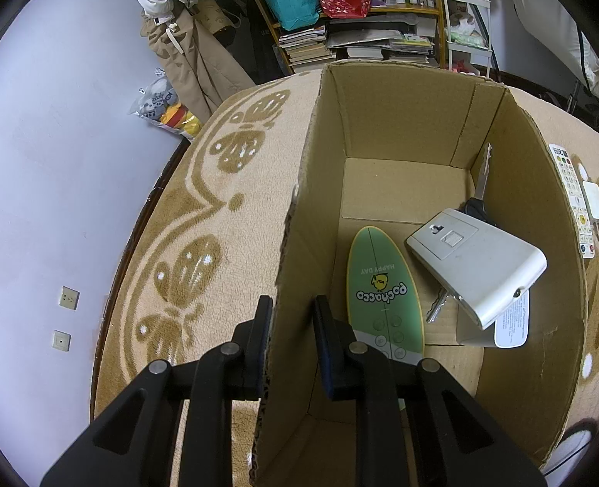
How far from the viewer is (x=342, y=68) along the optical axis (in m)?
0.132

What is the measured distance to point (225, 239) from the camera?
0.253m

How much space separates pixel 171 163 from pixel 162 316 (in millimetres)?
1056

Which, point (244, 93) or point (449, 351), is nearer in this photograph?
point (449, 351)

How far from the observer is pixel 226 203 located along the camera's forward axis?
277 mm

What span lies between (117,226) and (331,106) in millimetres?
1084

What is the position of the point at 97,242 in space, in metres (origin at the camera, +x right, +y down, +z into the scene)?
(-0.864, -0.001, 0.747)

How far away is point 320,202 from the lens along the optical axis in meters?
0.130

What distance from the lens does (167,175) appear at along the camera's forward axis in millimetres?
1032

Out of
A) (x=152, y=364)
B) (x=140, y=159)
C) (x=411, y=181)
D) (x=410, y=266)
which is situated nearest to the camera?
(x=152, y=364)

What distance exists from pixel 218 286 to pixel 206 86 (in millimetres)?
958

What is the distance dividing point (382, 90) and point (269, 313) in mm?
167

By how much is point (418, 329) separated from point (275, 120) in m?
0.318

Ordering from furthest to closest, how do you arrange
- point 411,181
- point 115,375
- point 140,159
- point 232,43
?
1. point 140,159
2. point 232,43
3. point 115,375
4. point 411,181

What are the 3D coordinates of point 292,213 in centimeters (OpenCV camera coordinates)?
(-0.3, -1.2, 9.3)

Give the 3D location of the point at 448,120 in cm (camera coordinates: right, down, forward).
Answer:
(12.2, -9.9, 14.7)

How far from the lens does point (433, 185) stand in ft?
0.635

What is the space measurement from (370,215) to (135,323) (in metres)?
0.315

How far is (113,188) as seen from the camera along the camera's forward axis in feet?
2.570

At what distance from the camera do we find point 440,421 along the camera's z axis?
0.138ft

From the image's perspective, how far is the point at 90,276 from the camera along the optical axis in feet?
2.357

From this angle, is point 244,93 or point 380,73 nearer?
point 380,73

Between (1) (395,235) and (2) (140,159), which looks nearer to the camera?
(1) (395,235)
